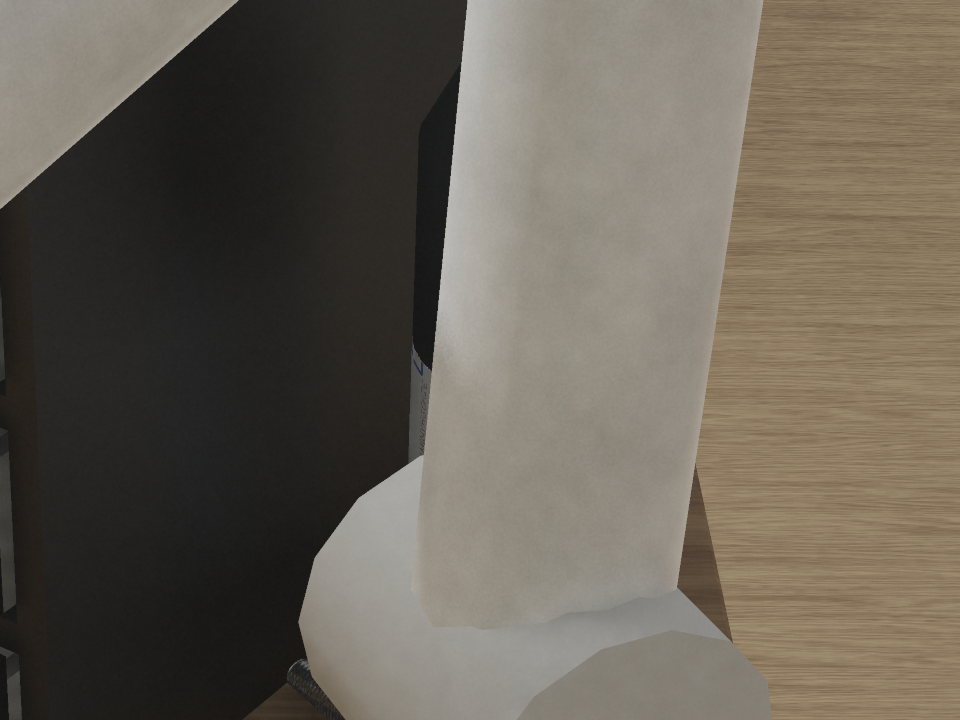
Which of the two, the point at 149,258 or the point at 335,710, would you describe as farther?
the point at 335,710

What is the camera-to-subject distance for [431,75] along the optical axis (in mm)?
1058

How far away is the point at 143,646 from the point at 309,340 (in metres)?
0.123

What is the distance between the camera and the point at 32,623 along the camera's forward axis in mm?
955

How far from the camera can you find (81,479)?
3.095 ft

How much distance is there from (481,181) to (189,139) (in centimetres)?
22.7

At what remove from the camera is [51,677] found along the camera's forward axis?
3.160 feet

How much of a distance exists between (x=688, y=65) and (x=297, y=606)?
0.434 meters

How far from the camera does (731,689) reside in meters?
0.794

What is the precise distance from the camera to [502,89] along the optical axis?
0.718 metres

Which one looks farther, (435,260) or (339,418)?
(339,418)

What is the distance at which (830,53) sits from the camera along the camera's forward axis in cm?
341.3

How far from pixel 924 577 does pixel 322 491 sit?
1.470 meters

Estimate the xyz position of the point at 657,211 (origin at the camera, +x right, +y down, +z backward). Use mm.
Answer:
(44, -36, -723)

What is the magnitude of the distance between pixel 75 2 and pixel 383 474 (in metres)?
0.526

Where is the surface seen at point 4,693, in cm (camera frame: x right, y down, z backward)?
(-15.8, 11.1, -97.6)

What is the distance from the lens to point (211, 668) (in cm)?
105.1

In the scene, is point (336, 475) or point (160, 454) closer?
point (160, 454)

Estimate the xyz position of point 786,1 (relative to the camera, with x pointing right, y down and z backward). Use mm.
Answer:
(369, -431, -3541)

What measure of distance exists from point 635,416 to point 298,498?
33.5 cm

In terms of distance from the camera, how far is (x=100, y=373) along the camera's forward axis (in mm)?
934
